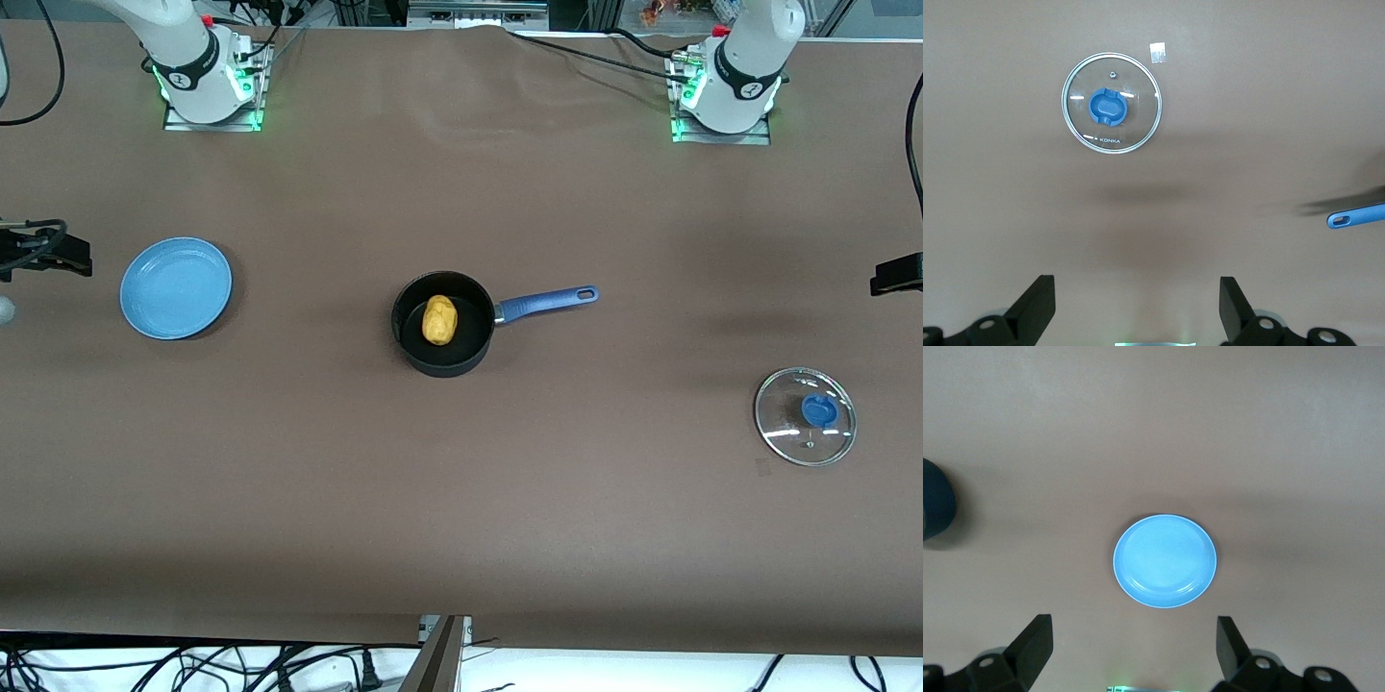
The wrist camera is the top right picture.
### For the lid at pixel <1112, 102>, is its width over 10 cm?
yes

### How far is the lid at pixel <1112, 102> from where the picture was taken?
45 cm

